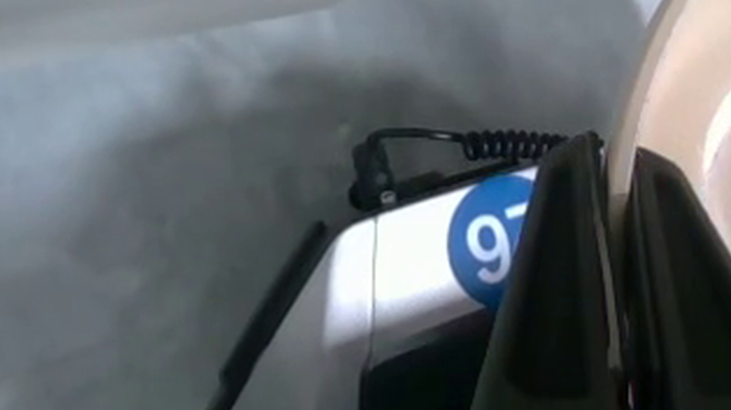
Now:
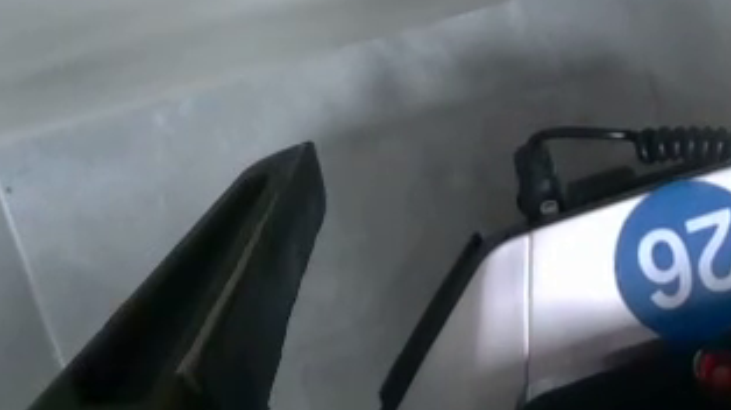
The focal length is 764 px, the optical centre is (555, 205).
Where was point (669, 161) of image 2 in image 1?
[490, 159]
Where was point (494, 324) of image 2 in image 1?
[341, 301]
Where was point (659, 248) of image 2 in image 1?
[484, 231]
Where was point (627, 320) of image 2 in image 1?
[457, 294]
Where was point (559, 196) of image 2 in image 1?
[395, 188]
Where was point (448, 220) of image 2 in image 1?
[258, 219]
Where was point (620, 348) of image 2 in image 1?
[451, 318]
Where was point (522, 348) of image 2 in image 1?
[366, 322]
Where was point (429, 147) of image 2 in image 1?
[240, 149]
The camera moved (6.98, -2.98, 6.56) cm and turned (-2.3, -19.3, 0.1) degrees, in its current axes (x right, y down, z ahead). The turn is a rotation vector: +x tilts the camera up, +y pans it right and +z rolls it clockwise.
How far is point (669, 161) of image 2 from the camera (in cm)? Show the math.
In image 1: (490, 159)
Lens distortion: small
Without the rotation = (490, 159) rotated by (2.3, 19.3, -0.1) degrees = (752, 126)
Disparity in x = 752 - 669 = 83 px
Pixels from centre = 752 - 555 = 197 px
Depth = (focal length * move right - pixels from centre * move ahead) / disparity = (764 * 6.98 - 197 * 6.56) / 83 = (5332.72 - 1292.32) / 83 = 4040.4 / 83 = 48.7 cm
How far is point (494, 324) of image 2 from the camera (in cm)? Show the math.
In image 1: (341, 301)
Lens distortion: small
Without the rotation = (341, 301) rotated by (2.3, 19.3, -0.1) degrees = (604, 267)
Disparity in x = 604 - 494 = 110 px
Pixels from centre = 604 - 555 = 49 px
Depth = (focal length * move right - pixels from centre * move ahead) / disparity = (764 * 6.98 - 49 * 6.56) / 110 = (5332.72 - 321.44) / 110 = 5011.28 / 110 = 45.6 cm
